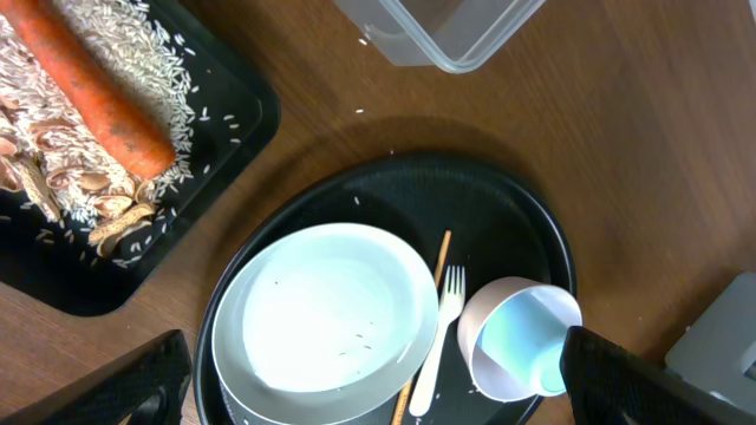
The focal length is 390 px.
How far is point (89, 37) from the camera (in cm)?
22.0
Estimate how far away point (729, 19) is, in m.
0.390
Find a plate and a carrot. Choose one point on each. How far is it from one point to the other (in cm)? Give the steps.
Plate: at (324, 328), depth ~ 33.1 cm
Carrot: at (130, 136), depth ~ 22.7 cm
Gap in the image plane ~ 17.7 cm
Depth gap = 33.1 - 22.7 = 10.4 cm
Total distance = sqrt(gap in the image plane**2 + depth gap**2) = sqrt(17.7**2 + 10.4**2) = 20.5 cm
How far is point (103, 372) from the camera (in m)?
0.070
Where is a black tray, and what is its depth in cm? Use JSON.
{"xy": [416, 194], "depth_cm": 32.5}
